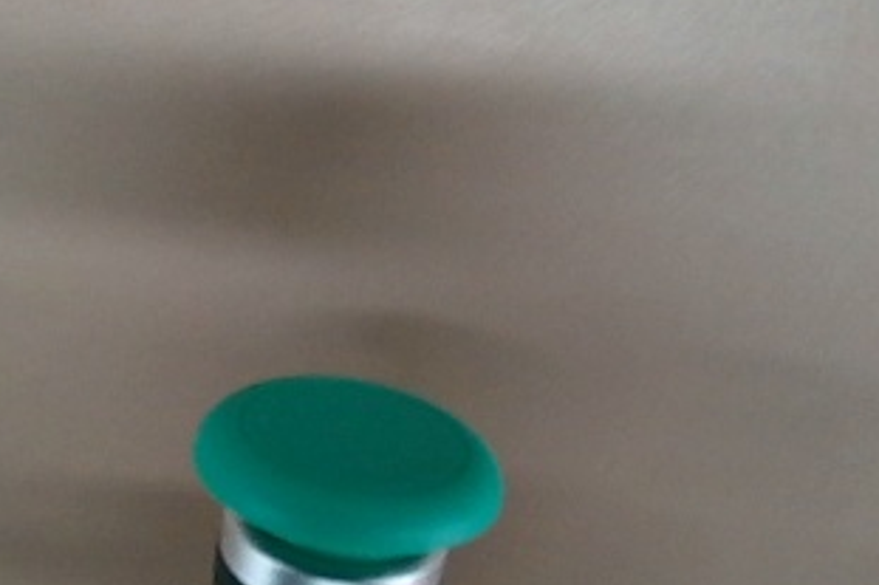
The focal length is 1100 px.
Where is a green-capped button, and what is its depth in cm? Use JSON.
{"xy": [351, 470], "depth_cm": 13.1}
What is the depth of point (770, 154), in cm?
21.8
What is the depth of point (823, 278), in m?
0.22
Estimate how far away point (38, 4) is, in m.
0.22
